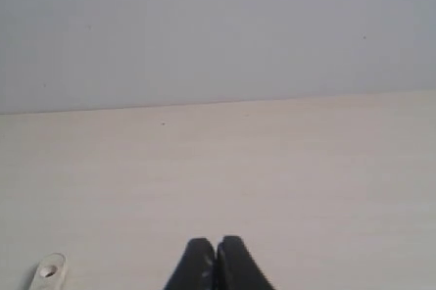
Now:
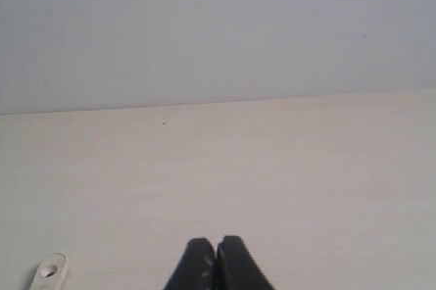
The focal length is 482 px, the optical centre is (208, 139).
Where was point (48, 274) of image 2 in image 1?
[48, 274]
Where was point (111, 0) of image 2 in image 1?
[111, 0]
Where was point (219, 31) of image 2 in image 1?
[219, 32]
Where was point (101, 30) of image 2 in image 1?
[101, 30]
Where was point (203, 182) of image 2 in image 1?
[202, 182]
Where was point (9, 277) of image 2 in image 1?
[8, 277]
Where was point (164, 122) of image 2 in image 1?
[163, 123]
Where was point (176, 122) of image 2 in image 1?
[176, 123]
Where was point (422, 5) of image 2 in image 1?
[422, 6]
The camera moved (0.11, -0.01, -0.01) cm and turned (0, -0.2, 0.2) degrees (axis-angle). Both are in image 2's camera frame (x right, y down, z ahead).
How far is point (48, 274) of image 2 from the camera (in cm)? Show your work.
Same point in image 1: (48, 274)
Lens distortion: small
Without the rotation = (48, 274) rotated by (0, 0.2, -0.2) degrees = (50, 274)
Disparity in x = 50 - 48 = 2 px, too small to triangulate
Depth ~ 42.0 cm
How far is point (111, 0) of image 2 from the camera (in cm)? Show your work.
Same point in image 1: (111, 0)
Lens distortion: small
Without the rotation = (111, 0) rotated by (0, 0.2, -0.2) degrees = (112, 0)
Disparity in x = 112 - 111 = 1 px, too small to triangulate
Depth ~ 63.4 cm
